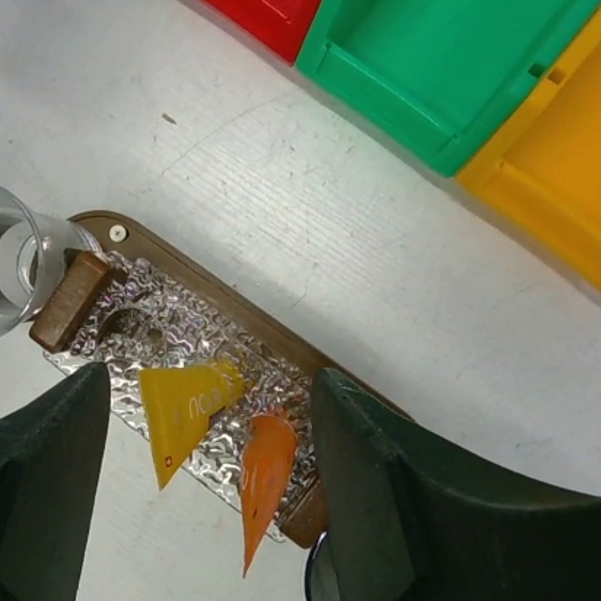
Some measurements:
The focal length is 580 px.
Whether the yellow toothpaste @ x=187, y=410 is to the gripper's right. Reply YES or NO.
NO.

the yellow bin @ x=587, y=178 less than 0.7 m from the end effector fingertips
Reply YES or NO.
YES.

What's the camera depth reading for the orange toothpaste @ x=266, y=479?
0.228 m.

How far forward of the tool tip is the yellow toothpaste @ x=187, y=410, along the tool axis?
0.044 m.

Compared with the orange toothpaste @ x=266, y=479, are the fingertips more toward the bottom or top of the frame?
Top.

